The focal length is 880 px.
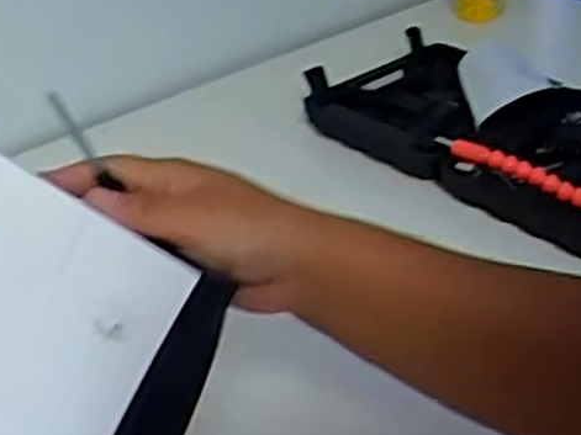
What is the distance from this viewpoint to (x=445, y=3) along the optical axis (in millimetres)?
1299

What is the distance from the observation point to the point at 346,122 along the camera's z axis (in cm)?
86.9

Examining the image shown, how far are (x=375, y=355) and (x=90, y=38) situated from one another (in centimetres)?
86.4

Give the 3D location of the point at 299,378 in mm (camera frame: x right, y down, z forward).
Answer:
(6, 104, 569)

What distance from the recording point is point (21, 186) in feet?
1.206

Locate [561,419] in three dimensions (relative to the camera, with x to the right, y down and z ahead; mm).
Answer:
(140, 104, 449)

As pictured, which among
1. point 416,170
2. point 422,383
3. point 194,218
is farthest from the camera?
point 416,170

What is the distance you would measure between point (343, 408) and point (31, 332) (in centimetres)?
25.4

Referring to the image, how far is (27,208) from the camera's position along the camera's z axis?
0.368m

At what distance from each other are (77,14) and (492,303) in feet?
2.839

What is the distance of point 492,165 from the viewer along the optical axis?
0.756m

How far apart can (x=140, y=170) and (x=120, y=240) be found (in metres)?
0.057

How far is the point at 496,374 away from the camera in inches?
17.56

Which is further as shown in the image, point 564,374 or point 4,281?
point 564,374

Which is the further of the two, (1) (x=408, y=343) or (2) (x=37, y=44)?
(2) (x=37, y=44)

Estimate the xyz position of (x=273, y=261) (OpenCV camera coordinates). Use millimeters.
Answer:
(-8, 21, 416)

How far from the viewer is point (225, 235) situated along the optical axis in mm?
409

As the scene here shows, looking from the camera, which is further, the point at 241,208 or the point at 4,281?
the point at 241,208

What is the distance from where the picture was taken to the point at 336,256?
42.4cm

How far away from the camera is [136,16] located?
1.113 m

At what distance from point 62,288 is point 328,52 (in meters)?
0.824

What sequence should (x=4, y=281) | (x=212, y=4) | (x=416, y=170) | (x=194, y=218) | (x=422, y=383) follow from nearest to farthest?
(x=4, y=281)
(x=194, y=218)
(x=422, y=383)
(x=416, y=170)
(x=212, y=4)

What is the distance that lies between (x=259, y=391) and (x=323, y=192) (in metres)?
0.339
